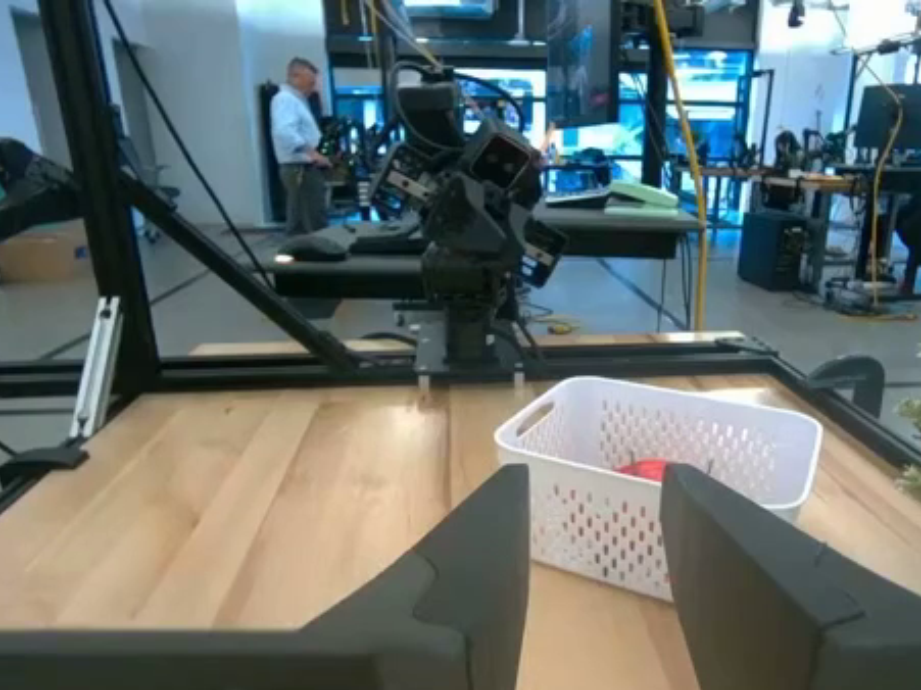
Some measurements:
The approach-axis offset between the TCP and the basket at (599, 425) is 0.394 m.
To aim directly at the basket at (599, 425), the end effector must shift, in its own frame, down.
